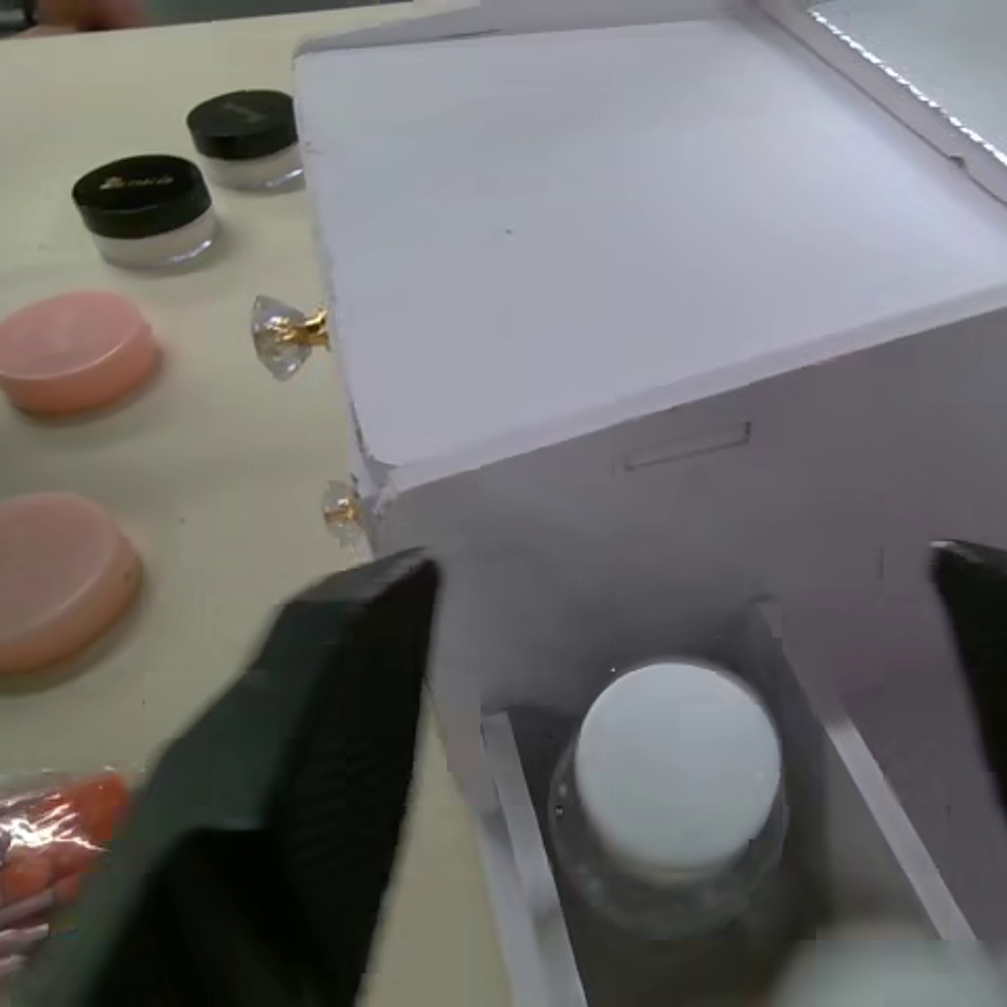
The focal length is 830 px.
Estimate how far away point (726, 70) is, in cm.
20.2
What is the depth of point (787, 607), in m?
0.149
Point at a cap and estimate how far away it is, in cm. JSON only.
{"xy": [150, 194], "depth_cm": 35.0}
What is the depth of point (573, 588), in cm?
12.9
